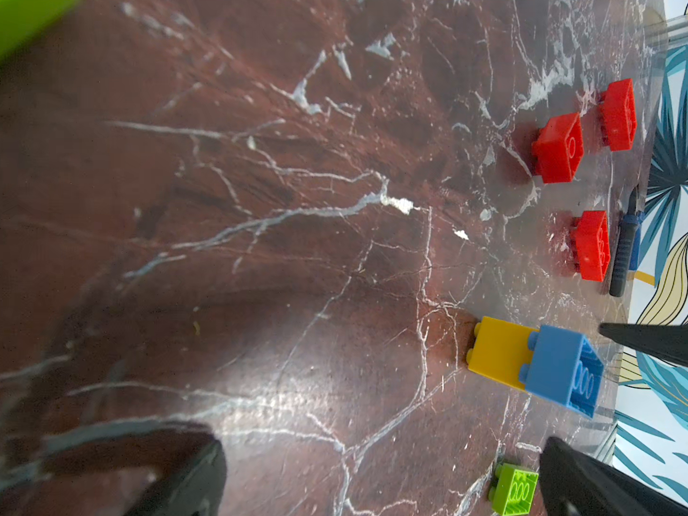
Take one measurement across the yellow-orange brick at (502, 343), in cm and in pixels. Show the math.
Physical span: about 3.2 cm
Endpoints: (493, 380), (508, 322)
Apparent span = sqrt((508 - 493)^2 + (380 - 322)^2) = 60 px
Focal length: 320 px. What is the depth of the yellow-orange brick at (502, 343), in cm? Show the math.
Depth = focal length * physical span / apparent span = 320 * 3.2 / 60 = 17.1 cm
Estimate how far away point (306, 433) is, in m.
0.12
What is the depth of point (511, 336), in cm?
17.9
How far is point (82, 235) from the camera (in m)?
0.07
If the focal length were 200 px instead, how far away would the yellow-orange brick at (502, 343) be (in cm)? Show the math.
Depth = focal length * physical span / apparent span = 200 * 3.2 / 60 = 10.7 cm
